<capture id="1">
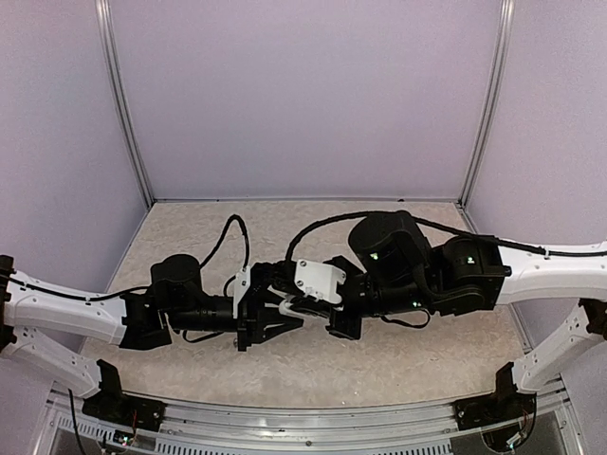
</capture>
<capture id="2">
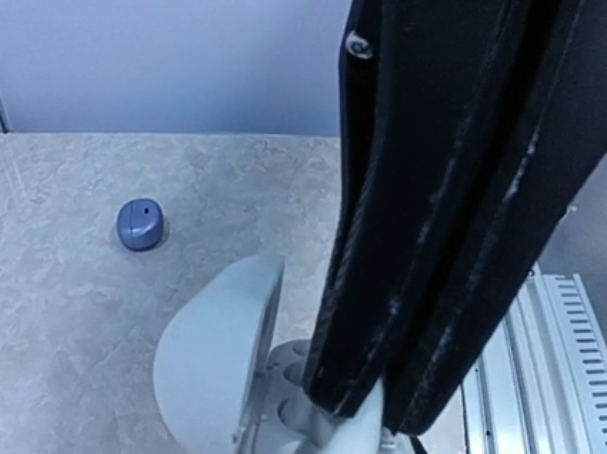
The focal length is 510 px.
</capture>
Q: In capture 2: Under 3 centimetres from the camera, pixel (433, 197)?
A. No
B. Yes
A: A. No
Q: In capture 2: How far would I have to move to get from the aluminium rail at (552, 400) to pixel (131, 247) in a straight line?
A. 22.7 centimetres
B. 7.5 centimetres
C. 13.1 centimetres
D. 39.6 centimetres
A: D. 39.6 centimetres
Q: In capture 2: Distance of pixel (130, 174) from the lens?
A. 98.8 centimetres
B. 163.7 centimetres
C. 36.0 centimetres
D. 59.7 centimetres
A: D. 59.7 centimetres
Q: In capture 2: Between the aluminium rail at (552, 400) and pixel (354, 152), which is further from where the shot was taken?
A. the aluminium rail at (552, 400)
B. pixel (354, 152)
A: A. the aluminium rail at (552, 400)
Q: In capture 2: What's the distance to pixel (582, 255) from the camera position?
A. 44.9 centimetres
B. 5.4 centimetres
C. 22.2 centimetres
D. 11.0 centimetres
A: A. 44.9 centimetres
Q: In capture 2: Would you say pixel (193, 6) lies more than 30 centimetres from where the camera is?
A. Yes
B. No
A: A. Yes
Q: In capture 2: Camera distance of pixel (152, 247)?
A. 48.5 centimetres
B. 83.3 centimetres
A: A. 48.5 centimetres
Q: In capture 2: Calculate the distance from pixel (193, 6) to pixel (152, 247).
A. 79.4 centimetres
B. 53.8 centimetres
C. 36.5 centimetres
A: C. 36.5 centimetres
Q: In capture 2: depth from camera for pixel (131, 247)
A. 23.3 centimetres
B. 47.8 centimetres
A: B. 47.8 centimetres
